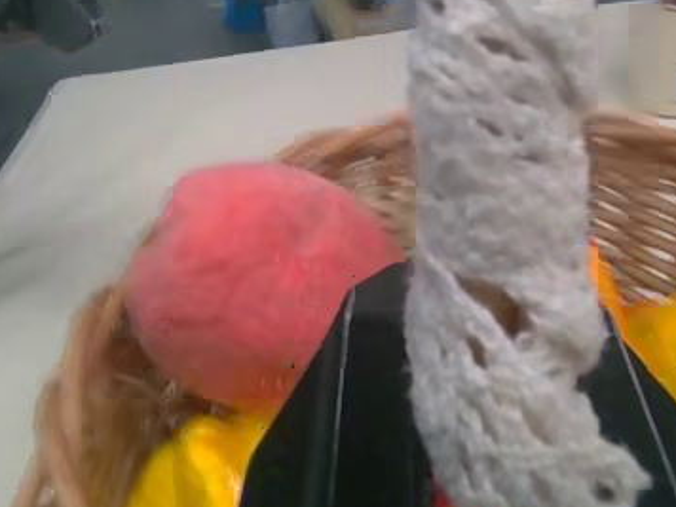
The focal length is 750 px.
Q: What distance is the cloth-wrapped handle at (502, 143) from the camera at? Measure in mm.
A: The camera is 59 mm from the cloth-wrapped handle at (502, 143).
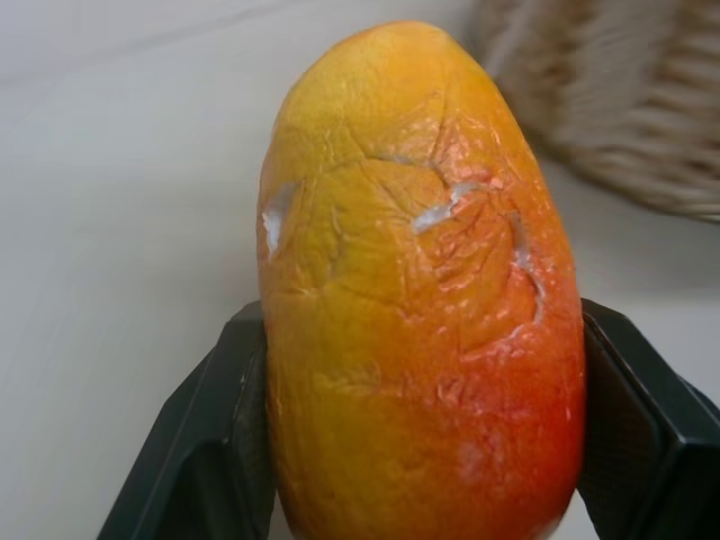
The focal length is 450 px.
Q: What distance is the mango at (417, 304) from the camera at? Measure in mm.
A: The camera is 58 mm from the mango at (417, 304).
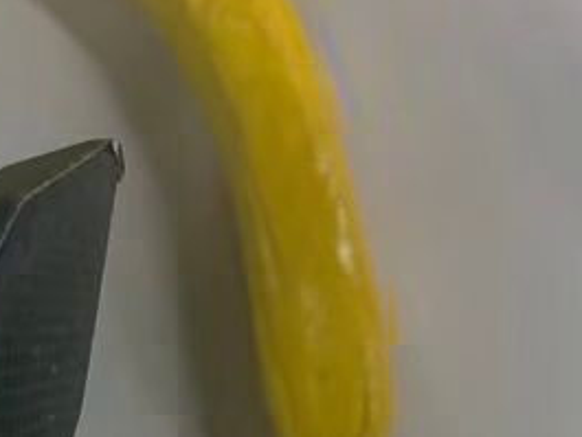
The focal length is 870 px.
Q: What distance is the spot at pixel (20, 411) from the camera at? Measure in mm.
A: The camera is 74 mm from the spot at pixel (20, 411).
